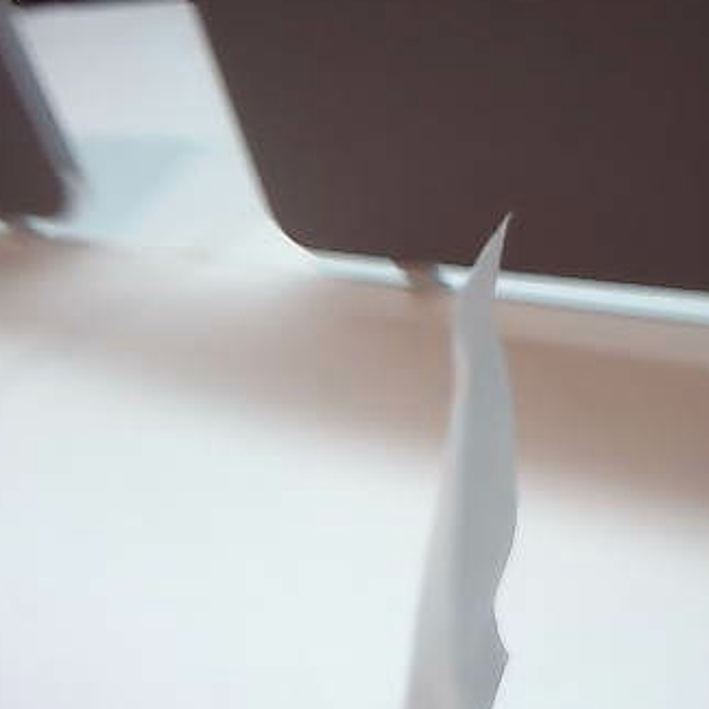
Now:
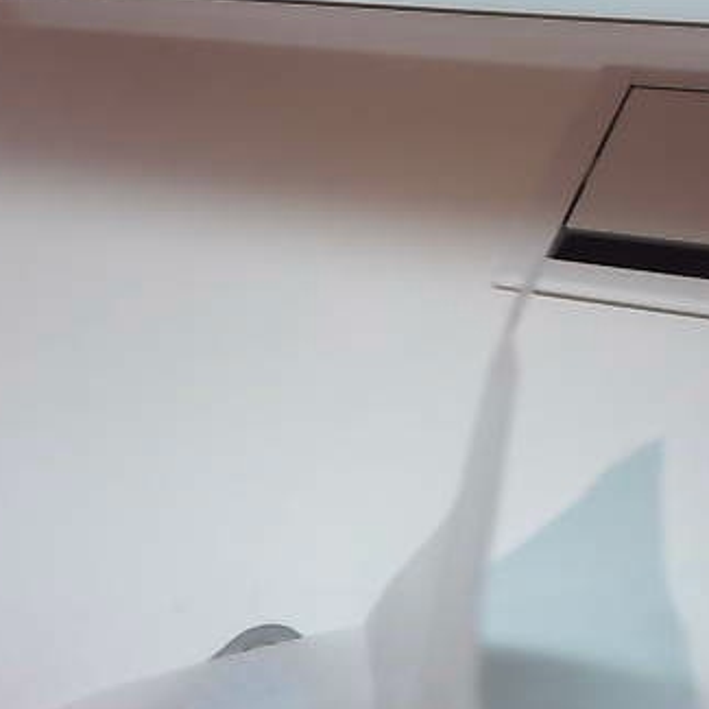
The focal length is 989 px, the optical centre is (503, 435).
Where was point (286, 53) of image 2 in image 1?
[688, 371]
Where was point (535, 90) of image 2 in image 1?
out of view
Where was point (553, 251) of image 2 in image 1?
out of view
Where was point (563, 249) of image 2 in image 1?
out of view
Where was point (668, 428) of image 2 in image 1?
out of view
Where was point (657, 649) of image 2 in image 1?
out of view
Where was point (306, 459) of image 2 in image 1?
out of view
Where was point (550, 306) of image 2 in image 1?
out of view
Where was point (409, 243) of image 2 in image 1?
out of view
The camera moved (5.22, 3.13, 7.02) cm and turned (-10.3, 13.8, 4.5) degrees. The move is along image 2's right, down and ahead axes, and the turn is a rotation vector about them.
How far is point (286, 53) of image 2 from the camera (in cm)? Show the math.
In image 1: (688, 371)
Lens distortion: small
Without the rotation = (688, 371) rotated by (10.3, -13.8, -4.5) degrees = (436, 185)
Parallax in x = 436 − 286 = 150 px
Pixels from centre = 436 − 503 = -67 px
Depth = (focal length × move right − pixels from centre × move ahead) ÷ parallax = (989 × 5.22 − (-67) × 7.02) ÷ 150 = (5162.58 − (-470.34)) ÷ 150 = 5632.92 ÷ 150 = 37.6 cm
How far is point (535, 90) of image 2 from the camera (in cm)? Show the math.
In image 1: out of view, so can't triangulate
Depth by eye ≈ 34.1 cm
